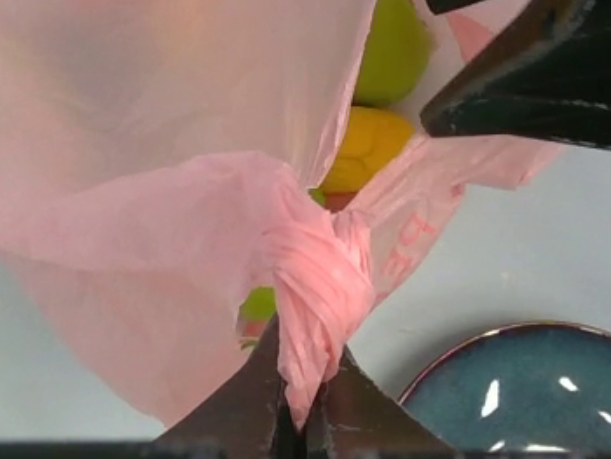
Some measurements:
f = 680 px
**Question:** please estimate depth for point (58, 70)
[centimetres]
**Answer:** Point (58, 70) sits about 37.7 centimetres away.

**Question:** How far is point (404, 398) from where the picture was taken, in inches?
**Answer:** The depth is 14.1 inches.

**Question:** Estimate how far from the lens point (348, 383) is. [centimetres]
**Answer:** Approximately 10.4 centimetres.

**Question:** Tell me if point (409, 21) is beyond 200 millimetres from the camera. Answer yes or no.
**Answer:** Yes

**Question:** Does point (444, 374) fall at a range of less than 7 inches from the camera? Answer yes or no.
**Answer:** No

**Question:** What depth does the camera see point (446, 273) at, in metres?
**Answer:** Maybe 0.388 metres.

